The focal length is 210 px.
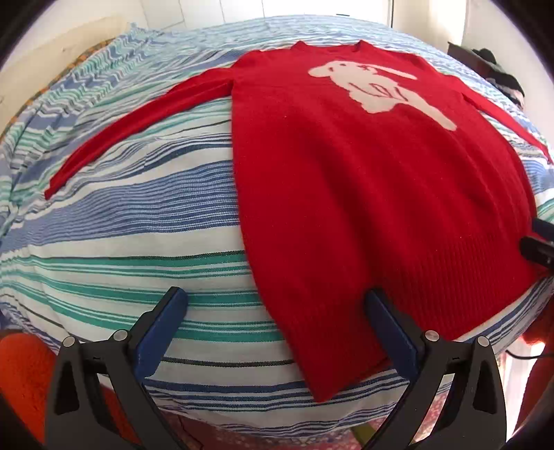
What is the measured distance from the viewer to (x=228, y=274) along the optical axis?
0.099 metres

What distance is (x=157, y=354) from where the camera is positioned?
0.064 meters

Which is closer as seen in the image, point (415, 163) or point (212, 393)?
point (212, 393)

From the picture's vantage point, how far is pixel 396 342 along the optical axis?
0.064 metres

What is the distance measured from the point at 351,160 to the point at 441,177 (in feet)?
0.212

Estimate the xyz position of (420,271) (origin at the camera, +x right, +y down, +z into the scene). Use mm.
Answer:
(70, 20, 84)

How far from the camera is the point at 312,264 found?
9.5cm

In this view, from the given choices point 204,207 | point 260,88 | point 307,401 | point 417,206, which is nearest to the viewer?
point 307,401

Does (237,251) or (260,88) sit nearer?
(237,251)

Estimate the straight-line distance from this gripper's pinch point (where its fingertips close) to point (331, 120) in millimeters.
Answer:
125

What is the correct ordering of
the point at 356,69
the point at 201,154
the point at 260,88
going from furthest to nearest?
the point at 356,69
the point at 260,88
the point at 201,154

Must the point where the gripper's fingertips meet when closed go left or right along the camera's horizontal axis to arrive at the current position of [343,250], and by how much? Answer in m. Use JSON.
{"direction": "right", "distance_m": 0.033}

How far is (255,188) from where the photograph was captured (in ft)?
0.382

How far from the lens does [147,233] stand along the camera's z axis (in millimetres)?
114

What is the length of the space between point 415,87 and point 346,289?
29.8cm

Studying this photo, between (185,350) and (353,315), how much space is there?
82 mm

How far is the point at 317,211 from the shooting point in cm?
10.4

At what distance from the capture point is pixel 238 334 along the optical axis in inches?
3.43

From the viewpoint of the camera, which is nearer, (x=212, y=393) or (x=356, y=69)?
(x=212, y=393)

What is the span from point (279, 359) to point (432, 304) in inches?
3.11

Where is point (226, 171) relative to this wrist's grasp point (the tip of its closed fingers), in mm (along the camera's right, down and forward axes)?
(-31, -71, 0)

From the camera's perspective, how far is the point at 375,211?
0.099 meters

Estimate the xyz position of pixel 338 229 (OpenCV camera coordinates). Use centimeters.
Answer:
(3.1, 0.0, 10.0)

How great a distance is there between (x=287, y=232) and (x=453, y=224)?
0.096m

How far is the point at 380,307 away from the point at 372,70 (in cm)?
32.5

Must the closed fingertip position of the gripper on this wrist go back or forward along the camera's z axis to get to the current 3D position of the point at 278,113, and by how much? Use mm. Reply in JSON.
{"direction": "forward", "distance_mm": 24}

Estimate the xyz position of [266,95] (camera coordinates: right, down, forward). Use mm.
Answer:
(-8, -134, 183)
